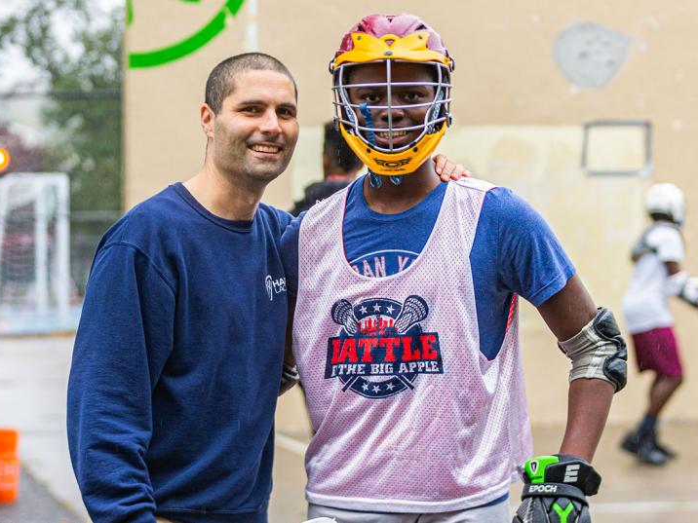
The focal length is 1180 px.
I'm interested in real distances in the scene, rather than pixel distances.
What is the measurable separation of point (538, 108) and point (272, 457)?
6.83 metres

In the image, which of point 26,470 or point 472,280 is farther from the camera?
point 26,470

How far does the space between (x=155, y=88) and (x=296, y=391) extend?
2.61 meters

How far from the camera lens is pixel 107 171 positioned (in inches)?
937

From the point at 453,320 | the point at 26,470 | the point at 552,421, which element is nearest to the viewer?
the point at 453,320

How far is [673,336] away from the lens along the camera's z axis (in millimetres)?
8434

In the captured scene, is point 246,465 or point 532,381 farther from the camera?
point 532,381

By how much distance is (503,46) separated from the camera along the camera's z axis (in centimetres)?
953

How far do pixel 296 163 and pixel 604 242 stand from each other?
2.65 metres

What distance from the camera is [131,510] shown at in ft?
8.93

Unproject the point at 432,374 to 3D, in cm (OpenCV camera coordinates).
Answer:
(21, 28, 292)

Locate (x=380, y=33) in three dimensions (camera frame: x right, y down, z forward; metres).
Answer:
(0.08, -0.59, 3.03)

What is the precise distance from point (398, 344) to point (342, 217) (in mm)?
397

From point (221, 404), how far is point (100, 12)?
79.0ft

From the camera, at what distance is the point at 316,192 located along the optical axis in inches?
222

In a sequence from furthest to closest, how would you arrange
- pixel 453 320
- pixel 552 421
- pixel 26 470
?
pixel 552 421 → pixel 26 470 → pixel 453 320

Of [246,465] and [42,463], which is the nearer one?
[246,465]

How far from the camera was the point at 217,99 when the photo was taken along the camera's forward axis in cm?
318

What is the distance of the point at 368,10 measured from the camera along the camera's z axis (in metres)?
9.23

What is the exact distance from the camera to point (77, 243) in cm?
2210

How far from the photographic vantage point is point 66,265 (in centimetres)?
2098

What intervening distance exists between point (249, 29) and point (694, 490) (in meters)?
4.73

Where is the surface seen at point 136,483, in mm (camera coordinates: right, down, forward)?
(-499, 523, 2769)
